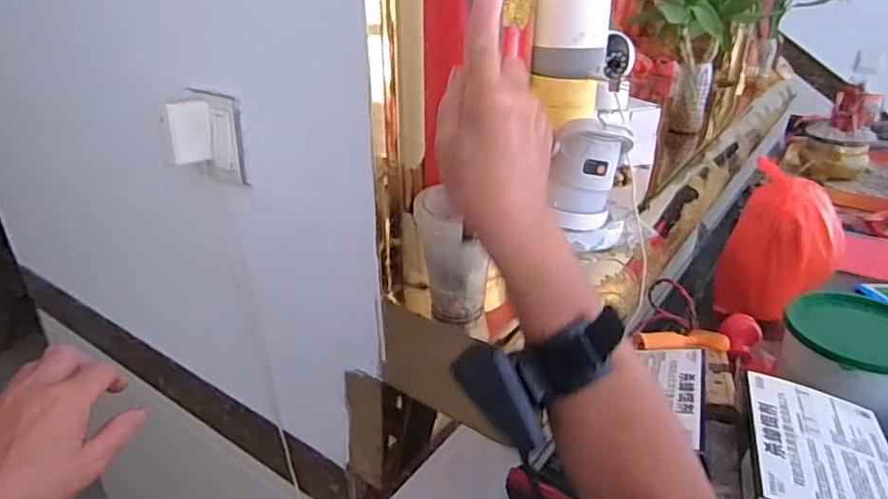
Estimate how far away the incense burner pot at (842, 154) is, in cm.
123.4
